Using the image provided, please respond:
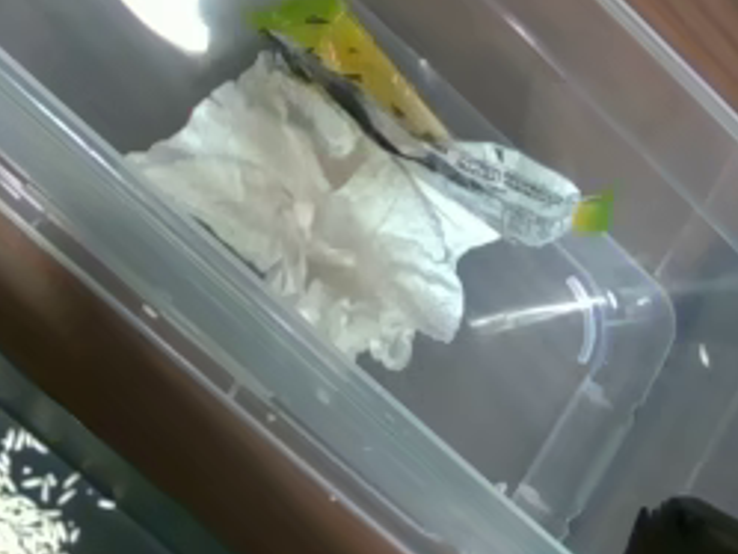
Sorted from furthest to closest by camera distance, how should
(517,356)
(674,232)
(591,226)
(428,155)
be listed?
(517,356) > (674,232) > (591,226) > (428,155)

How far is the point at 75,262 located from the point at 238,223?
0.055 m

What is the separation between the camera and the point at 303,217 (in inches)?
11.70

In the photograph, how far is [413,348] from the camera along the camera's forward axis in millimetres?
346

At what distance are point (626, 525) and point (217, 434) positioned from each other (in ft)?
0.427

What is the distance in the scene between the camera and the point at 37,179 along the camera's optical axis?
0.929 ft

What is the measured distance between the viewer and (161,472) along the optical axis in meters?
0.305

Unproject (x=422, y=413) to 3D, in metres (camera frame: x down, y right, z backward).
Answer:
(0.047, 0.017, -0.345)

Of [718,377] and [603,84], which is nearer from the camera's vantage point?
[603,84]

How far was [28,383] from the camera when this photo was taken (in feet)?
0.942

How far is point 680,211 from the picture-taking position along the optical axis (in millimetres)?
326

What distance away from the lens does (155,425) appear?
1.004 feet

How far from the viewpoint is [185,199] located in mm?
292

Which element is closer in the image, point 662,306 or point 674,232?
point 674,232

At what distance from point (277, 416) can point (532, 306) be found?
4.18 inches

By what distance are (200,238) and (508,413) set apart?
0.570ft

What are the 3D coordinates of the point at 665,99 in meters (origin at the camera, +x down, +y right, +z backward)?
(-0.051, 0.083, -0.291)
